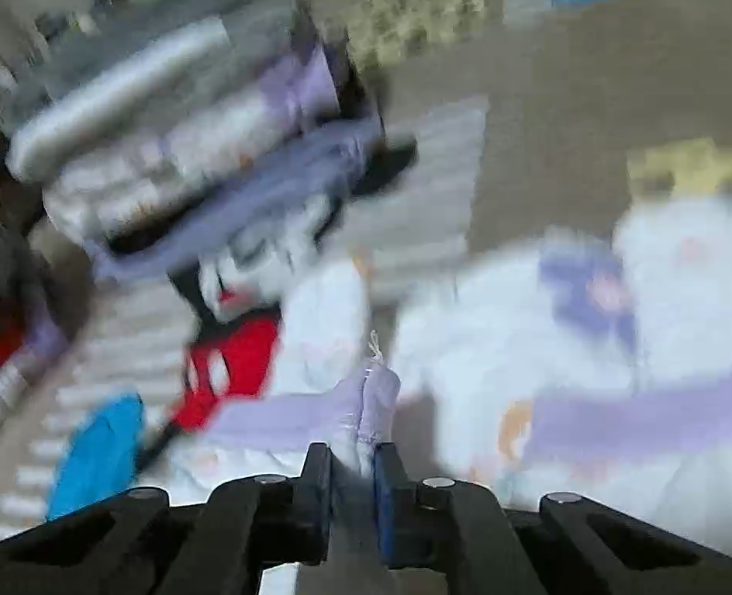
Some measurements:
camera proximity pixel (611, 171) vs the garment near (692, 339): the garment near (692, 339)
the blanket near (592, 106) distance from viewpoint: 12.1 inches
viewer distance to pixel (523, 341): 7.3 inches
pixel (611, 17) depth (from camera): 15.1 inches
the blanket near (592, 106) ↔ the garment near (692, 339) distance: 7.9 inches
